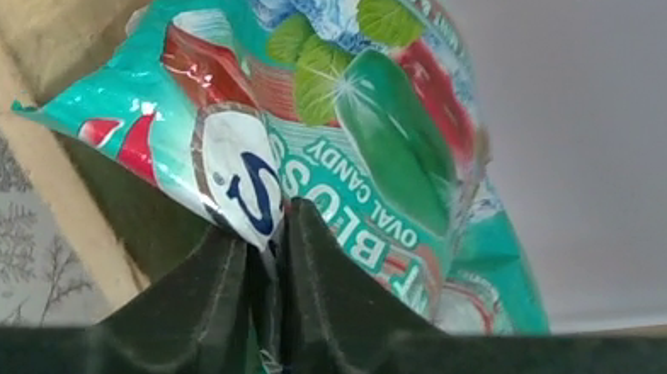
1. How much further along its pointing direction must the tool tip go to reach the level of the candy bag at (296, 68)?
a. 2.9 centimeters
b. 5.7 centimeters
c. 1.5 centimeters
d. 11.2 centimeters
a
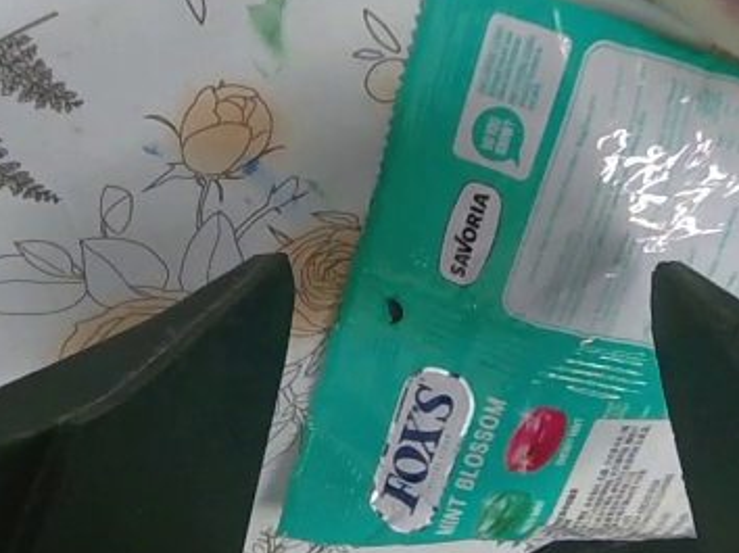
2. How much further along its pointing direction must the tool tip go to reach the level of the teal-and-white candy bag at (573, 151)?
2.1 centimeters
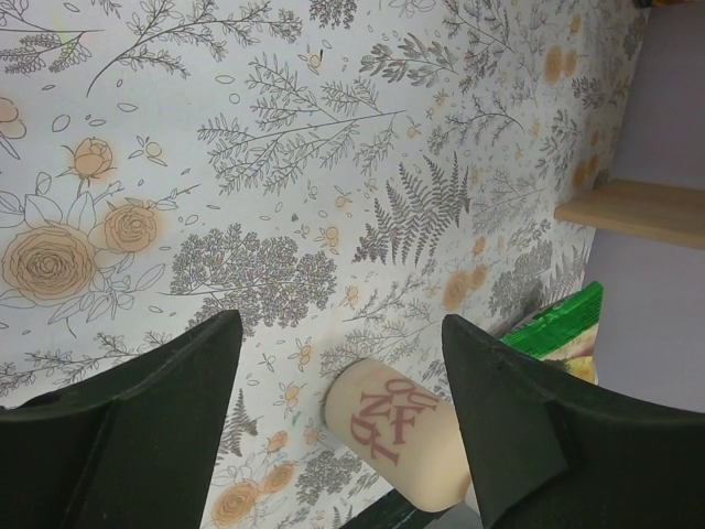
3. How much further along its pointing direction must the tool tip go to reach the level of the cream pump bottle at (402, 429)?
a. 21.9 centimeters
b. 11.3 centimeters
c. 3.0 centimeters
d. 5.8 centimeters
c
